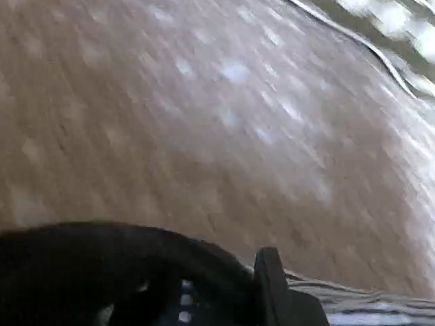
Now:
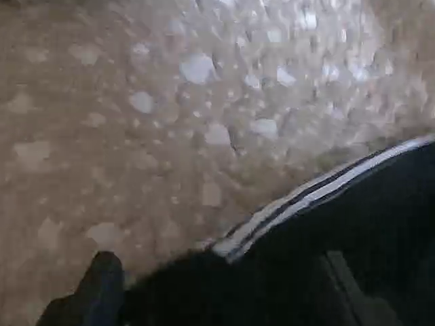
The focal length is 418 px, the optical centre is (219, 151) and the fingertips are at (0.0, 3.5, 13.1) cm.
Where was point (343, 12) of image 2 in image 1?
[354, 96]
